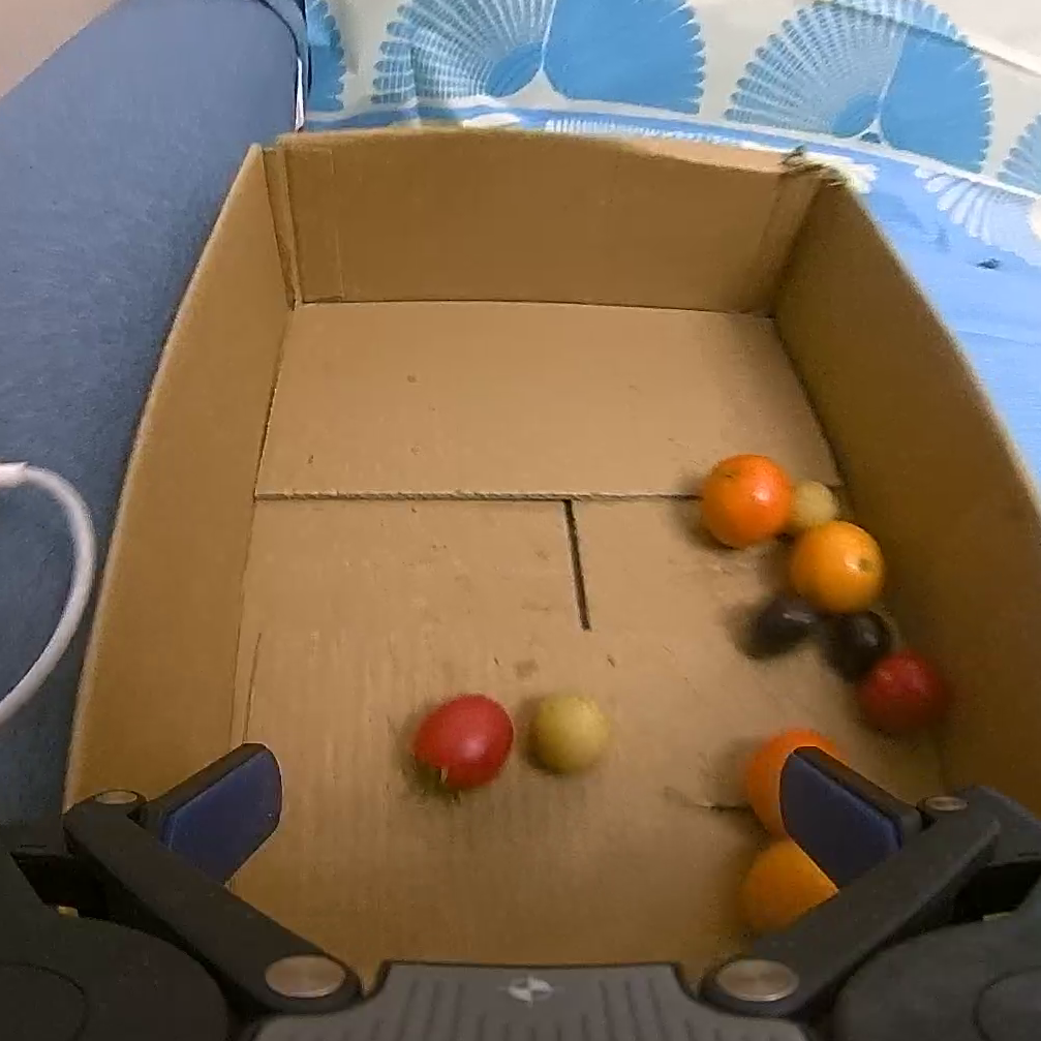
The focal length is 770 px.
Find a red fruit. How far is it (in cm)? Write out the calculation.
Location: (460, 745)
Edge pixels: (436, 783), (492, 699)
Span in the image = √((492 − 436)² + (783 − 699)²) = 101 px
Real span ≈ 3.4 cm
Depth = focal length × real span / span in the image = 770 × 3.4 / 101 = 25.9 cm
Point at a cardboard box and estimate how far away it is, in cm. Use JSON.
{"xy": [454, 372], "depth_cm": 37.0}
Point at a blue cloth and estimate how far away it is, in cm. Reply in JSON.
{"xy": [40, 255], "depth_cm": 22.9}
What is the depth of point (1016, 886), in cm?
7.3
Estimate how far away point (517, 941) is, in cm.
23.3
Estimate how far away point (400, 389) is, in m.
0.36
